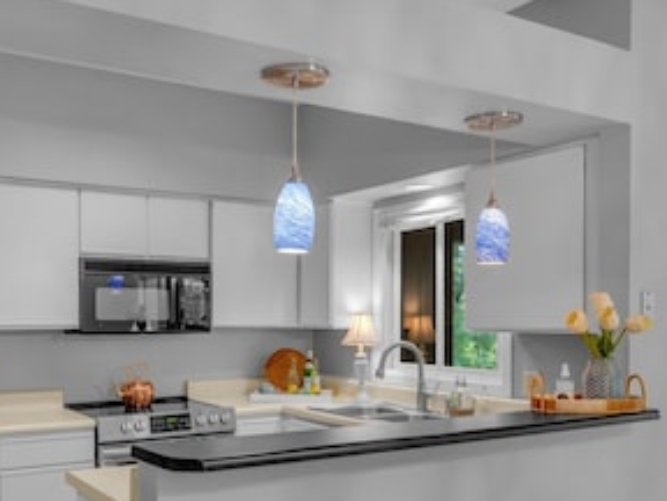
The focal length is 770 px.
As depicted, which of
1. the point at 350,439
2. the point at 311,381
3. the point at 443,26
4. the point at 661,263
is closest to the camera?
the point at 350,439

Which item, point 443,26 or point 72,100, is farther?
point 72,100

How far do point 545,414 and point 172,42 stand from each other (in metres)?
1.77

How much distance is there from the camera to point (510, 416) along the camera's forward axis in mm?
2684

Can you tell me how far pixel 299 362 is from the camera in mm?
4999

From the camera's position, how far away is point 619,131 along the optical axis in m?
3.11

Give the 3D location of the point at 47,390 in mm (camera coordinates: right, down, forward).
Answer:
(-1598, 781, 4103)

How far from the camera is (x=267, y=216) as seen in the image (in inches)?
186

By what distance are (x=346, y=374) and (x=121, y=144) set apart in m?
1.97

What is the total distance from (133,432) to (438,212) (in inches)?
82.1

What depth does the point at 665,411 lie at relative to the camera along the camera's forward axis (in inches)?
122

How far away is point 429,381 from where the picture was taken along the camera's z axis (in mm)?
4264

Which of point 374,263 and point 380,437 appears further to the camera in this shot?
point 374,263

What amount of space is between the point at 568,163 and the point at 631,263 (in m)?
0.49

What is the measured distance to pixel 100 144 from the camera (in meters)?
4.20

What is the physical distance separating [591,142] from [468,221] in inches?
25.3

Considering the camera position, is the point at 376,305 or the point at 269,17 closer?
the point at 269,17

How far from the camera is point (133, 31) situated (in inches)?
78.4

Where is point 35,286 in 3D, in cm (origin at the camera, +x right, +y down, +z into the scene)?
(-154, 19, 386)

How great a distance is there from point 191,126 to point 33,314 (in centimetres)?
146

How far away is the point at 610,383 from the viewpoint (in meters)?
2.96

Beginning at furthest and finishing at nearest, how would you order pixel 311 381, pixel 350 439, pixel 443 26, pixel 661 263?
1. pixel 311 381
2. pixel 661 263
3. pixel 443 26
4. pixel 350 439

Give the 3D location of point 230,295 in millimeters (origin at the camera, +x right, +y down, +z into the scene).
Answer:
(-621, 277, 4543)
